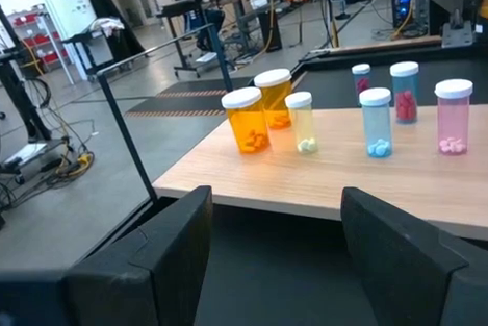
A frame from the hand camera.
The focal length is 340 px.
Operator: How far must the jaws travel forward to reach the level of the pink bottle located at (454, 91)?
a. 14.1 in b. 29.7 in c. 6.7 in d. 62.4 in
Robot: c. 6.7 in
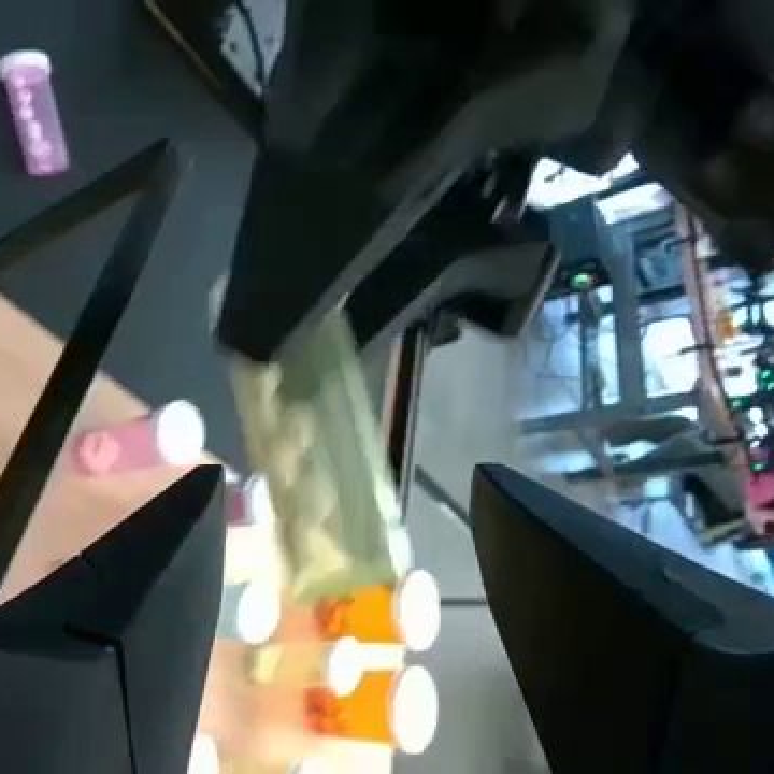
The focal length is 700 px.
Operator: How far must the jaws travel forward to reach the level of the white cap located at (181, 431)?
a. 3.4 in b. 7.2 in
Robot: b. 7.2 in
